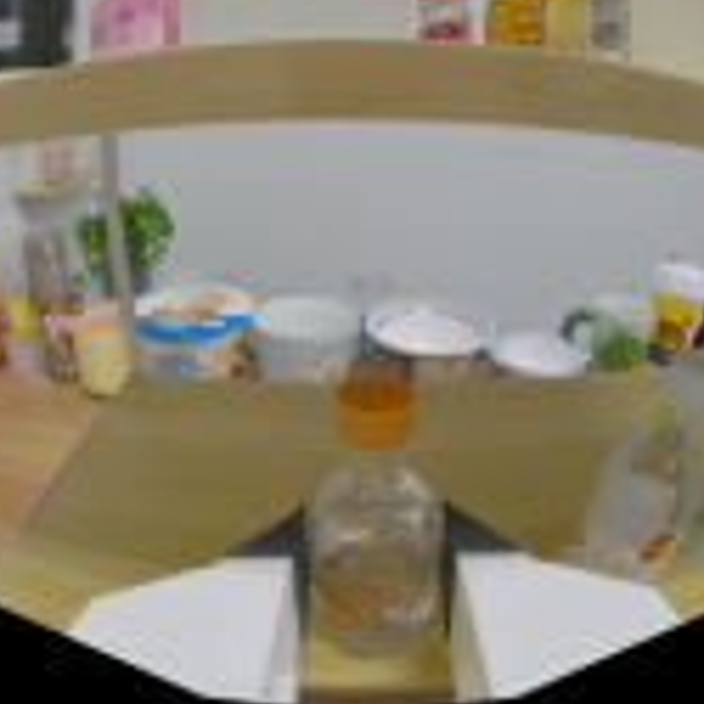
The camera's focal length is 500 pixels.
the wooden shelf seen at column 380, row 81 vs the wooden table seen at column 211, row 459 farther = wooden table
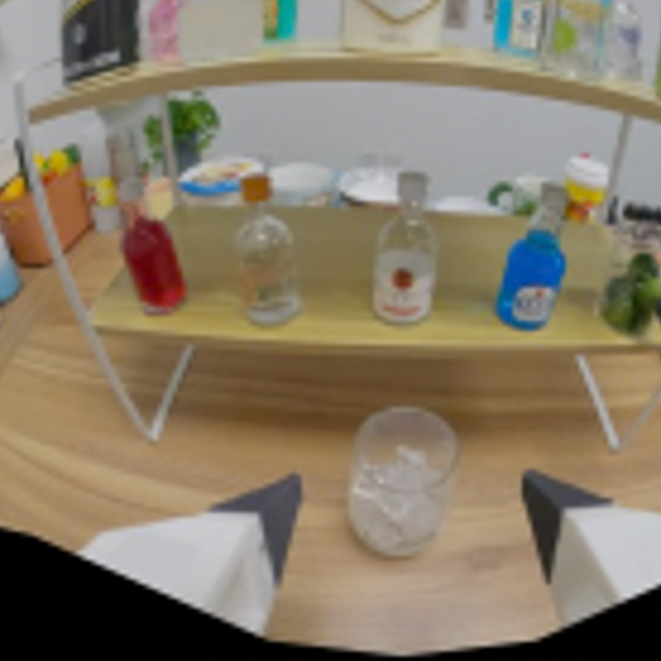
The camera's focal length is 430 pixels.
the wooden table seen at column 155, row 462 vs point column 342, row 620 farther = wooden table seen at column 155, row 462
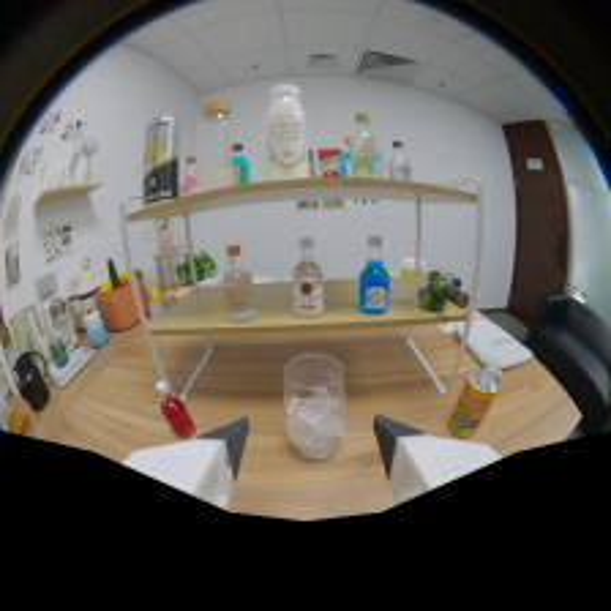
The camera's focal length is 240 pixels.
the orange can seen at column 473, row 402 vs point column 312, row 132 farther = point column 312, row 132
